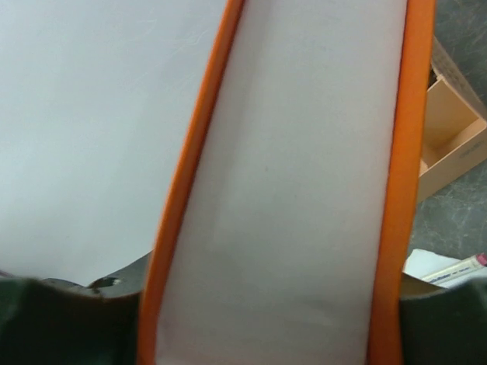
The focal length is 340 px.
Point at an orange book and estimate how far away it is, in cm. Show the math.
Position in the image: (273, 286)
Edges: (177, 168), (415, 190)
Size in the image = sqrt((415 - 177)^2 + (190 - 168)^2) = 239 px
Physical size: about 5.5 cm
Depth = focal length * physical size / size in the image = 340 * 5.5 / 239 = 7.8 cm
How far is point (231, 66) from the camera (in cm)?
8.7
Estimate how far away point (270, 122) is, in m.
0.083
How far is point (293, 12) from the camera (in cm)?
9.1
